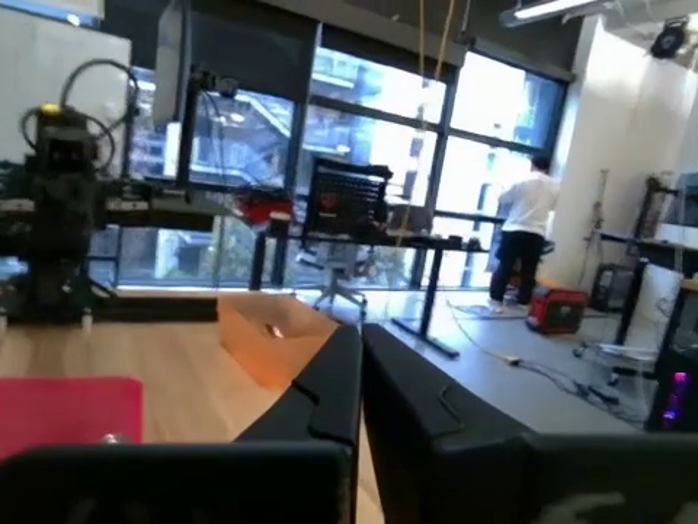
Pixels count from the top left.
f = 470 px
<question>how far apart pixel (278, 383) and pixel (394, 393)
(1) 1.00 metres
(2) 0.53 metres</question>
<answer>(2)</answer>
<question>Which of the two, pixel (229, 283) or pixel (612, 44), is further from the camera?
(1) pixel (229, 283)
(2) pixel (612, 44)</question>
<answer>(2)</answer>
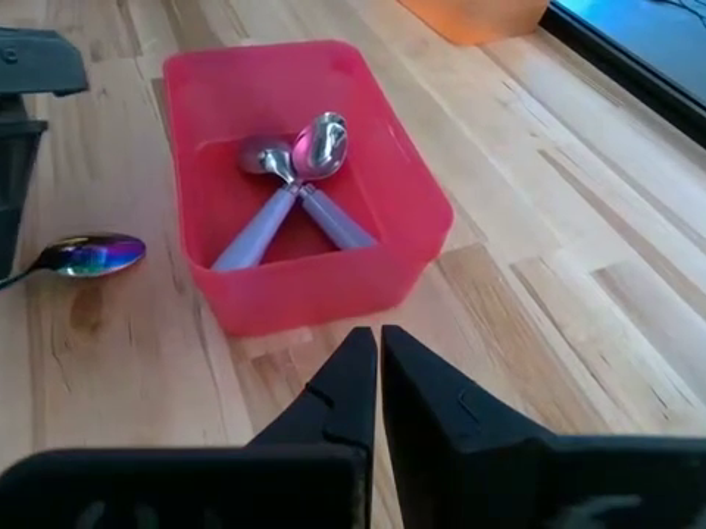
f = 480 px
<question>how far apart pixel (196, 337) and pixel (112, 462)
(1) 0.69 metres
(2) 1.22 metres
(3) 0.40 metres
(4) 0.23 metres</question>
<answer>(4)</answer>
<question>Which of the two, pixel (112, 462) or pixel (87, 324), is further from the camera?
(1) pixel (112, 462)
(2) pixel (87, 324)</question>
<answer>(2)</answer>
